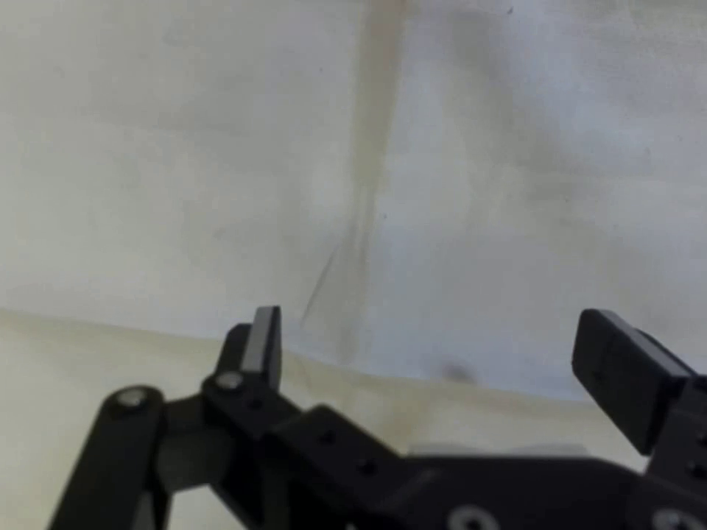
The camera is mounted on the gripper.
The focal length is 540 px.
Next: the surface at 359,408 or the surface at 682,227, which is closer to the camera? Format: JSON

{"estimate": "surface at 682,227"}

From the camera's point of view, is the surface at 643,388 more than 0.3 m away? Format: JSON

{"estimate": false}

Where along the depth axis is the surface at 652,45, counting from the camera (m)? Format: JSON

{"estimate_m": 0.170}

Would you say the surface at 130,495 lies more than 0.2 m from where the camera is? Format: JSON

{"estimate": false}

